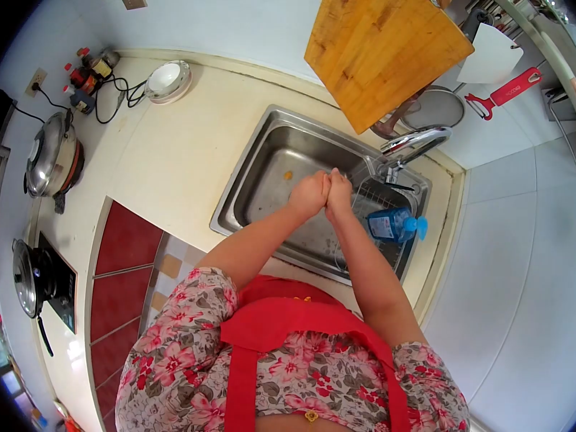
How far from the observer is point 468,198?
576 millimetres

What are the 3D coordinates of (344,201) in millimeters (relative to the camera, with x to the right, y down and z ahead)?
(112, -30, 427)

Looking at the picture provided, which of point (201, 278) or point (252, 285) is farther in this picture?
point (252, 285)

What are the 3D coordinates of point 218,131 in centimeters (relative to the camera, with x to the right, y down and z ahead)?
(-21.7, -25.9, 62.6)

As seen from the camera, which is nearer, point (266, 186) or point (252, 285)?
point (252, 285)

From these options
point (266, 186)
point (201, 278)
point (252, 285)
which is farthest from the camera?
point (266, 186)

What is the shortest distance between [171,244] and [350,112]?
128.0 cm

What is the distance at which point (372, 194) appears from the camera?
731mm

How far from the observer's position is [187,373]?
148 millimetres

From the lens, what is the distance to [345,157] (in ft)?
2.806

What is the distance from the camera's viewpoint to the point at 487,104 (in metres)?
0.219

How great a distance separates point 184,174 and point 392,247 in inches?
28.44

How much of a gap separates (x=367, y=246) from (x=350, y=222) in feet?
0.190

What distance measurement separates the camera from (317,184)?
43.6cm

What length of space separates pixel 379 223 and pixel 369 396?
529 mm

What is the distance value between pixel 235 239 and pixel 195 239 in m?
0.319

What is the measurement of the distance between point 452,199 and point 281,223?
655 mm

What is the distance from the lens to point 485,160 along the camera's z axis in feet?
1.700

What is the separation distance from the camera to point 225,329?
23.1cm

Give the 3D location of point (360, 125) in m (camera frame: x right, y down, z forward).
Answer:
(0.144, -0.183, 0.404)

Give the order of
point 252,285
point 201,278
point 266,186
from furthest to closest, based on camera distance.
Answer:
point 266,186, point 252,285, point 201,278

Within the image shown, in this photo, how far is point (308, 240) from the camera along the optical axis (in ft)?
2.649
